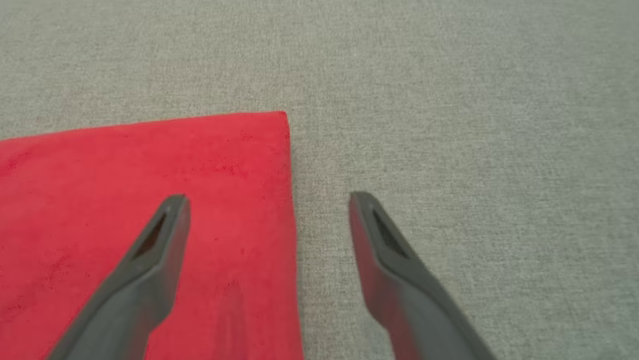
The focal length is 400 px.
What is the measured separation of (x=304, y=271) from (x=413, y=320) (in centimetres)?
10.1

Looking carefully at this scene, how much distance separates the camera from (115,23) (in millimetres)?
270

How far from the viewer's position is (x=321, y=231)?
0.602ft

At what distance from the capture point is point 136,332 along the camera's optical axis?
0.226ft

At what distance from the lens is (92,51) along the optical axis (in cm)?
25.0

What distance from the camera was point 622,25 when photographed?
0.29 m

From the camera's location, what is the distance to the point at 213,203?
16.2 centimetres

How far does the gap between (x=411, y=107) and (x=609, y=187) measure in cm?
9.7

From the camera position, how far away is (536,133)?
0.733 feet

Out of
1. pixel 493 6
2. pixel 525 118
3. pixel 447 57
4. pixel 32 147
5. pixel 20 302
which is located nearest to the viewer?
pixel 20 302

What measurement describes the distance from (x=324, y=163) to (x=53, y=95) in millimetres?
174

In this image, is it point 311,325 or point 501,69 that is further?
point 501,69

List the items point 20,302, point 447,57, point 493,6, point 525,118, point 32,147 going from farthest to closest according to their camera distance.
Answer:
point 493,6 > point 447,57 > point 525,118 > point 32,147 > point 20,302

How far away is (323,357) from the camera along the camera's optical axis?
15.6cm

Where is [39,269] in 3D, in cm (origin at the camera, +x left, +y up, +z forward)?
(10.9, -3.5, 14.1)

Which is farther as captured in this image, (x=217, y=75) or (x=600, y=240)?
(x=217, y=75)

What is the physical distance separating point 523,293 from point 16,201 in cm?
21.6

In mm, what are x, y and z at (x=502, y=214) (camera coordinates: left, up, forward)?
(-81, -15, 194)

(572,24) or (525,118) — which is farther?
(572,24)

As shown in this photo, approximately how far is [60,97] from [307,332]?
0.20 m

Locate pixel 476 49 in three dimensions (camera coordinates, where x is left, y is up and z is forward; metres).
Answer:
(-0.095, 0.080, 0.261)

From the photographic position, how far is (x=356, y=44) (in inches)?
10.25
